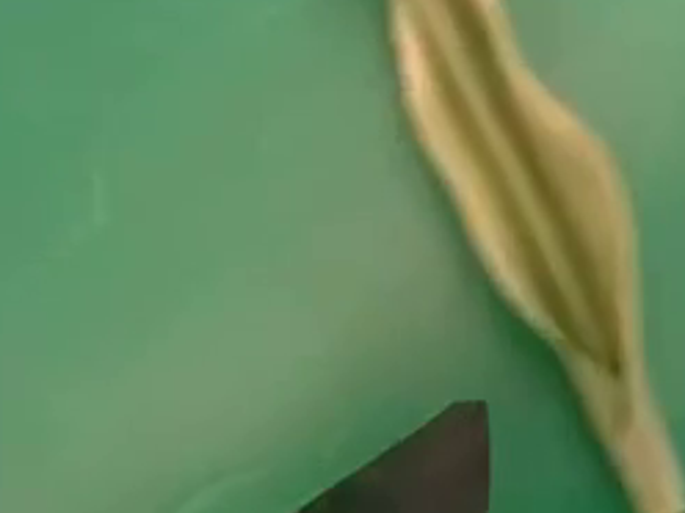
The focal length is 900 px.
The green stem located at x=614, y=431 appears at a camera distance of 13.4 cm.
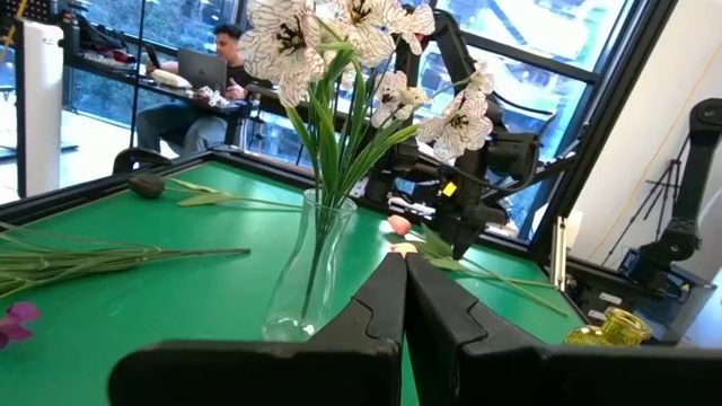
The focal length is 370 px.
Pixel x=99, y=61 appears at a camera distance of 197.2 cm.
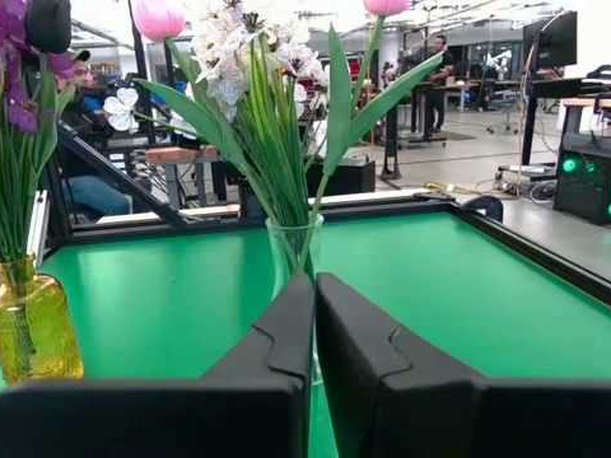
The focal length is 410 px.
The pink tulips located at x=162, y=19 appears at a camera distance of 24.6 cm.
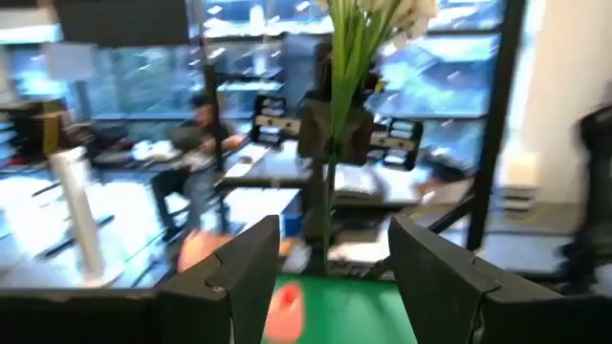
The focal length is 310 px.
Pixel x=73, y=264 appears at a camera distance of 238.4 cm.
